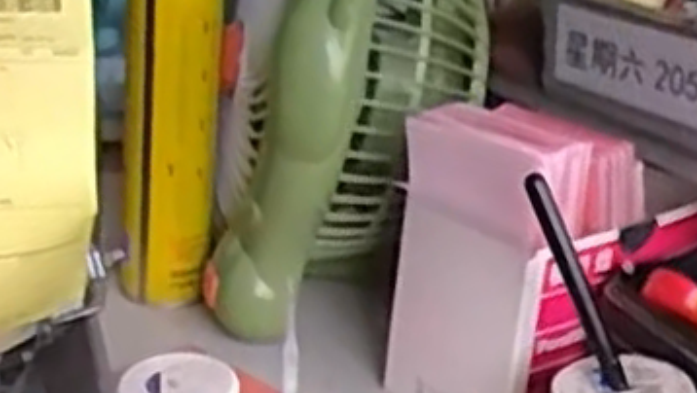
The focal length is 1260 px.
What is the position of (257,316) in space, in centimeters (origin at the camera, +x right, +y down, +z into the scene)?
(-4.9, 6.5, 67.3)

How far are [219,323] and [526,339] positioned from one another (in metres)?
0.18

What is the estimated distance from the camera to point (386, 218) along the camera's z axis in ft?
2.25

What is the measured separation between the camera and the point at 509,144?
1.856 feet

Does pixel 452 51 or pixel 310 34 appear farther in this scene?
pixel 452 51

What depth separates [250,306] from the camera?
0.67 metres

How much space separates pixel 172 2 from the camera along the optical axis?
2.211ft

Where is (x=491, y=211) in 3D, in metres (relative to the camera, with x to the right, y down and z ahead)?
(0.064, 0.007, 0.573)

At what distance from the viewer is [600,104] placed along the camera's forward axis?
67.6cm

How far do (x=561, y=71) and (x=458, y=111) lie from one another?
4.39 inches

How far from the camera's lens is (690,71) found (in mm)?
607

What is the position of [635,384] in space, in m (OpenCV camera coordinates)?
(0.119, 0.079, 0.530)

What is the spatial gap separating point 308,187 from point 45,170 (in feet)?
0.44

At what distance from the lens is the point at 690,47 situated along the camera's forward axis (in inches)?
23.77

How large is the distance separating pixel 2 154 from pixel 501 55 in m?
0.30

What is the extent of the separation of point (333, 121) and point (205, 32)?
0.320 feet

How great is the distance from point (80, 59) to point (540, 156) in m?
0.22

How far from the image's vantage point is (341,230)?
27.24 inches

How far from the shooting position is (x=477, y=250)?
1.912ft
